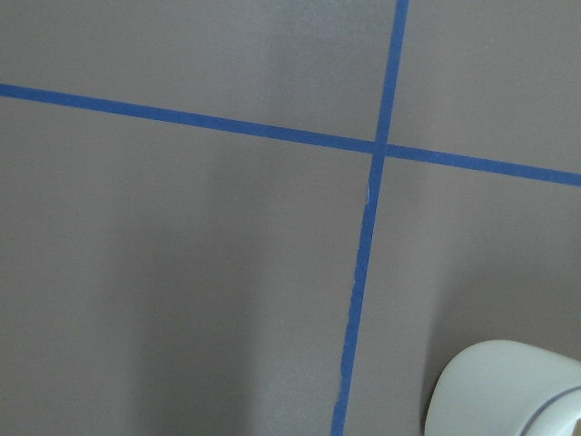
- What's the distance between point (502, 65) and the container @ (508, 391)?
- 25.5cm
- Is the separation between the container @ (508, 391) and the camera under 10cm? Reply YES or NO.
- NO
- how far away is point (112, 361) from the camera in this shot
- 33.3cm
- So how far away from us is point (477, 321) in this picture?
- 33.9cm
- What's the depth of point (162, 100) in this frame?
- 34.2cm
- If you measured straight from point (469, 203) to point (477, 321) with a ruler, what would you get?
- 9.6cm
